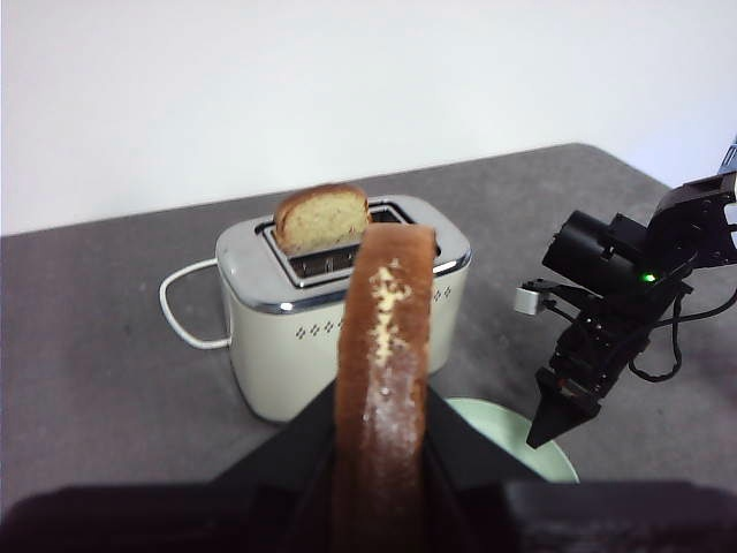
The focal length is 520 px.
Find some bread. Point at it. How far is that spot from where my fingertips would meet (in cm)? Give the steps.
Where the fingertips would meet: pixel (376, 382), depth ≈ 13.3 cm
Bread: pixel (318, 218), depth ≈ 52.8 cm
Forward = object depth - fingertip depth = 52.8 - 13.3 = 39.5 cm
Right of the fingertips ≈ -5.9 cm
Down from the fingertips ≈ -8.7 cm
Straight-line distance = √(forward² + right² + down²) = √(39.5² + (-5.9)² + (-8.7)²) = 40.9 cm
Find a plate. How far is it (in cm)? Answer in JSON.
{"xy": [504, 426], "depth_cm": 55.8}
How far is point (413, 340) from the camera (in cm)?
9.0
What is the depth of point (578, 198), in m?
1.014
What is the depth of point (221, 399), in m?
0.586
